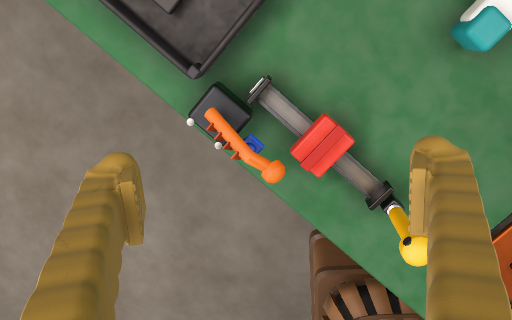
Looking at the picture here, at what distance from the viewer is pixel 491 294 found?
101 millimetres

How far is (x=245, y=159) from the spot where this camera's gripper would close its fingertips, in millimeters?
371

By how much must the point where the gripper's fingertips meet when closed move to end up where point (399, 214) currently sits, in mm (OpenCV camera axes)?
(208, 72, 415)

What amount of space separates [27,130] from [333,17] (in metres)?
1.351

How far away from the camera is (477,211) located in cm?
14.7

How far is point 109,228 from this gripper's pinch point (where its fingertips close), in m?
0.097

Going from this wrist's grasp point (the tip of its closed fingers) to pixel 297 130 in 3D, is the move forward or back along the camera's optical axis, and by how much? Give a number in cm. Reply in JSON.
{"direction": "forward", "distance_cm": 45.6}

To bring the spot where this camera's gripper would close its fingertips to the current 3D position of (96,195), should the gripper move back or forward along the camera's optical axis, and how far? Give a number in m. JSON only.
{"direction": "back", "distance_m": 0.047}

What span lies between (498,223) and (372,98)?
0.313 m

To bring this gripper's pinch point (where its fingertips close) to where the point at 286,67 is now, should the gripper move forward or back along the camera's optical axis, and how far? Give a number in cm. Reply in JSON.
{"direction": "forward", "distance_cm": 44.6}

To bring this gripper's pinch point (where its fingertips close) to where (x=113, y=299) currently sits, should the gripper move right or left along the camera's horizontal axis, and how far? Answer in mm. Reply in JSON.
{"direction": "left", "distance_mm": 59}

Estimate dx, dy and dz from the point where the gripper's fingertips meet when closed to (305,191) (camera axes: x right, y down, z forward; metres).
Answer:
(0.076, 0.044, 0.506)

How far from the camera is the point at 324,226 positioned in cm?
75.7

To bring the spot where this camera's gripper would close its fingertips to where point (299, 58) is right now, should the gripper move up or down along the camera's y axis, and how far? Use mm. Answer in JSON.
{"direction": "up", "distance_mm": 170}

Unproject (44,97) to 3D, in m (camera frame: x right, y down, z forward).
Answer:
(-0.764, -0.226, 1.548)

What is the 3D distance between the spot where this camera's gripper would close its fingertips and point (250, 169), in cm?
50.1

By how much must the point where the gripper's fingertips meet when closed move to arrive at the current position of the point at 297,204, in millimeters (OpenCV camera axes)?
(63, 67, 514)

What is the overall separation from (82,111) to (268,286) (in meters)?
0.980

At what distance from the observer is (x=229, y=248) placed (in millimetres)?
1683

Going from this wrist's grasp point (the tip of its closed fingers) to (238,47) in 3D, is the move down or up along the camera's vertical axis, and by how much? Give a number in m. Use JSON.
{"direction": "up", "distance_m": 0.188}
